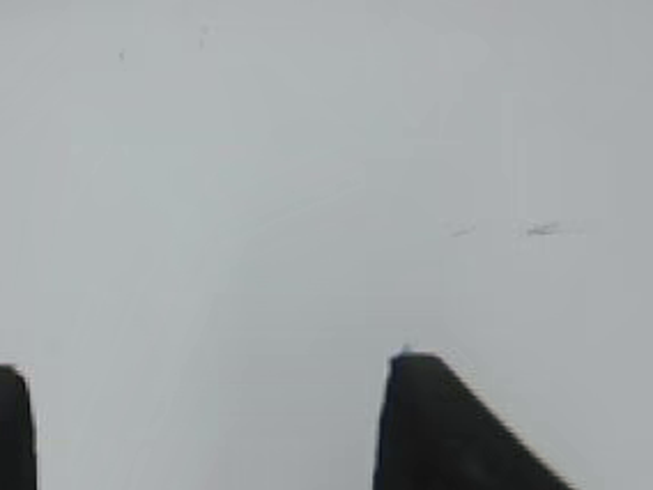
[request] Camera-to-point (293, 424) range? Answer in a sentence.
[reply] The depth is 333 mm.
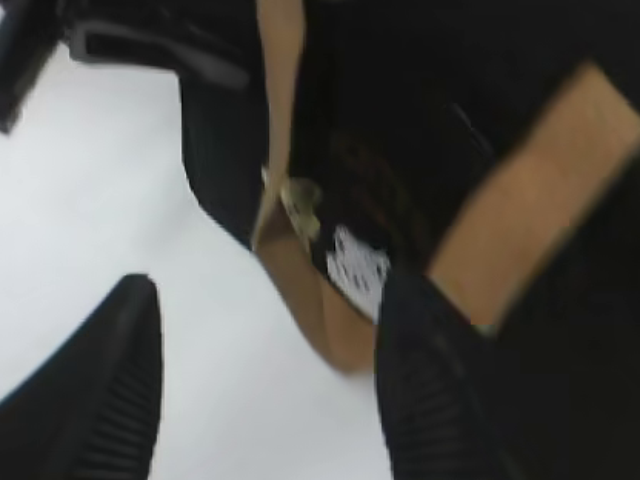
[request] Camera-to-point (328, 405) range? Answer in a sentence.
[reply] The depth is 334 mm.
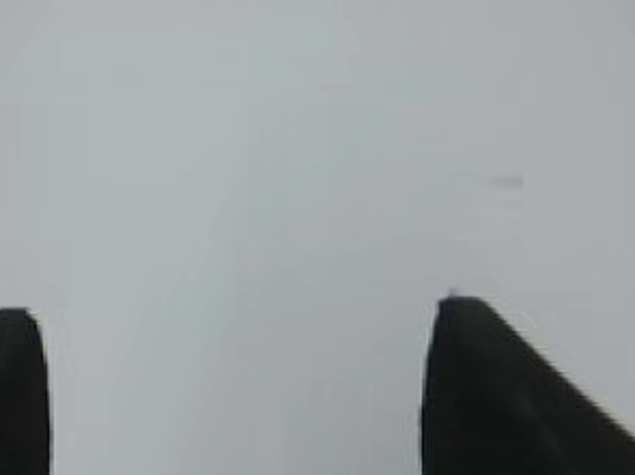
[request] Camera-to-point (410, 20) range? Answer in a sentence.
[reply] The depth is 408 mm.
